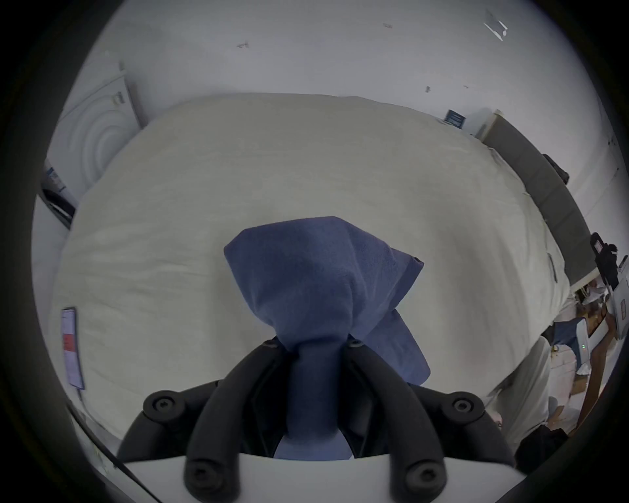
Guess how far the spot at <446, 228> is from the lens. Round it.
Approximately 13 inches
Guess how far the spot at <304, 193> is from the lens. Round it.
Approximately 12 inches
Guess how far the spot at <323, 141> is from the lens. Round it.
Approximately 16 inches
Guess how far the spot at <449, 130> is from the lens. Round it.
Approximately 27 inches
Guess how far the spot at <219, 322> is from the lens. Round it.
Approximately 8 inches
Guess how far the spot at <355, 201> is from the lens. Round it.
Approximately 12 inches
